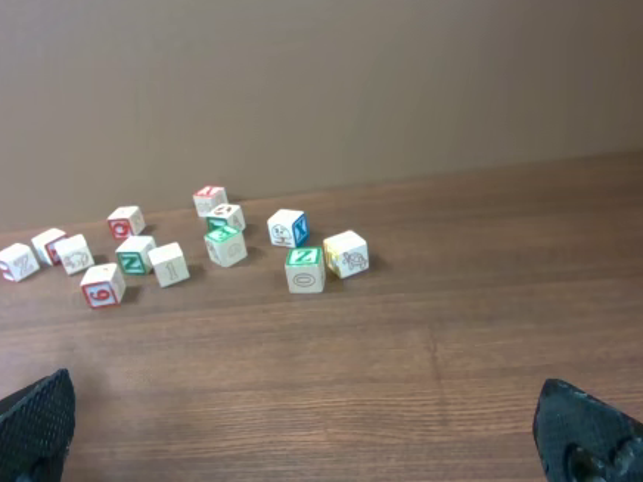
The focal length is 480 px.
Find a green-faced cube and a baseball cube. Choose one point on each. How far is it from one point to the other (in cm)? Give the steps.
Green-faced cube: pixel (304, 266), depth ≈ 42.2 cm
Baseball cube: pixel (101, 285), depth ≈ 45.3 cm
Offset in the image plane ≈ 19.4 cm
Depth offset = 45.3 − 42.2 = 3.1 cm
Total distance = √(offset in the image plane² + depth offset²) = √(19.4² + 3.1²) = 19.6 cm
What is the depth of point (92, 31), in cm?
54.2
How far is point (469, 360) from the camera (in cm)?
33.6
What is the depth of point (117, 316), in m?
0.444
